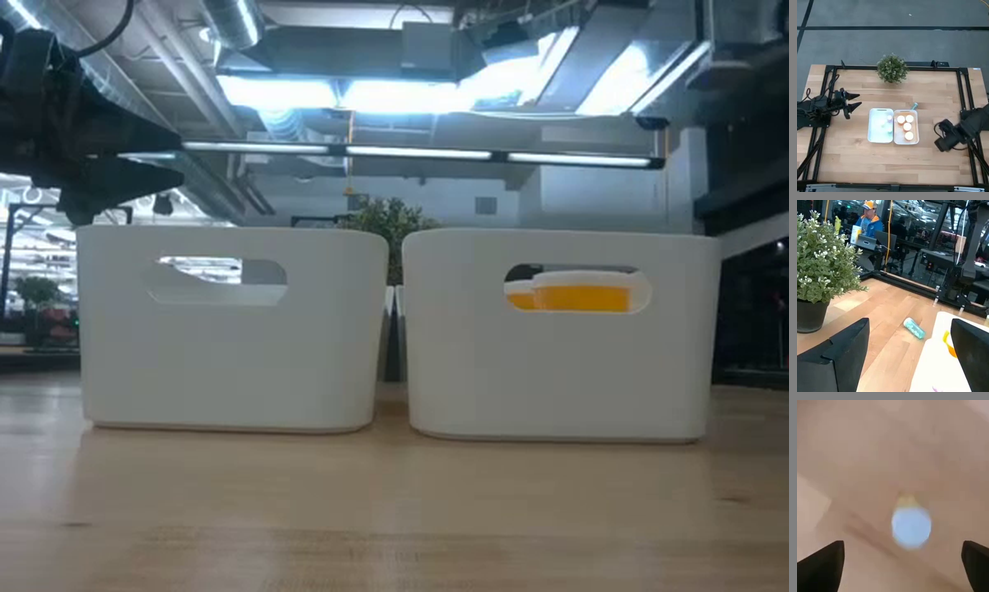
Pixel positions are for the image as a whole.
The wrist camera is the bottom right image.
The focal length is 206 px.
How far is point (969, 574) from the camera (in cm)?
10.1
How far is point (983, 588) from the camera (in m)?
0.089
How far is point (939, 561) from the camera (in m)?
0.215
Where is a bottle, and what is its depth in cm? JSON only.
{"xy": [911, 528], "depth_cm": 13.7}
